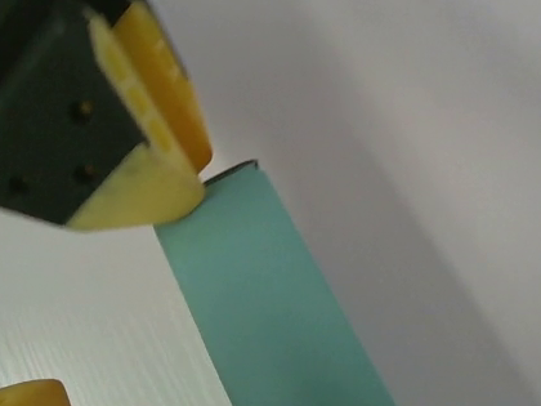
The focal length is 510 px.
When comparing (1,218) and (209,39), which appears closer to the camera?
(1,218)

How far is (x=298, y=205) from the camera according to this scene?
0.276 meters

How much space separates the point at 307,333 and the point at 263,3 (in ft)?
0.835

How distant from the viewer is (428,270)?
254mm

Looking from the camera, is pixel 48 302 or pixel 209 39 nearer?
pixel 48 302

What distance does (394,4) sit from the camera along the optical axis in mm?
331

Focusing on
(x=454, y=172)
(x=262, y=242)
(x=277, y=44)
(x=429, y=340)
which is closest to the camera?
(x=262, y=242)

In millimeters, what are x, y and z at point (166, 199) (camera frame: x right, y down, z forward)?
(-31, -1, 156)

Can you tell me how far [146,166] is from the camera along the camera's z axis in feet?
0.454

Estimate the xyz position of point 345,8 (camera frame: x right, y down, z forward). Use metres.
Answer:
(0.050, -0.130, 0.333)

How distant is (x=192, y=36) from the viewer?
1.091 feet

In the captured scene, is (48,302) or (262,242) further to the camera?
(48,302)

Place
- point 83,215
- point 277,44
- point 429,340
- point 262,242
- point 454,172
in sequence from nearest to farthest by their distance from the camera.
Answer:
point 83,215
point 262,242
point 429,340
point 454,172
point 277,44

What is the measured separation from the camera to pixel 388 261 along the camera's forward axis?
0.848ft

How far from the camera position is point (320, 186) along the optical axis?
280 millimetres

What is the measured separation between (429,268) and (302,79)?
0.457 ft

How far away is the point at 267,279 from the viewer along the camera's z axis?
0.535ft

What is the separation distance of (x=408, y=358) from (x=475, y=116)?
14.8 centimetres

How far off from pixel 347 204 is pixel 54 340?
164 millimetres

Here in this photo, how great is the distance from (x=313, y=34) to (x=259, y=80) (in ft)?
0.163

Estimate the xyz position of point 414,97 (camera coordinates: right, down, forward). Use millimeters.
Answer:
(87, -64, 300)

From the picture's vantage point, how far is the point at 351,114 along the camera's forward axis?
0.298m

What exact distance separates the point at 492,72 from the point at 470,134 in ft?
0.162
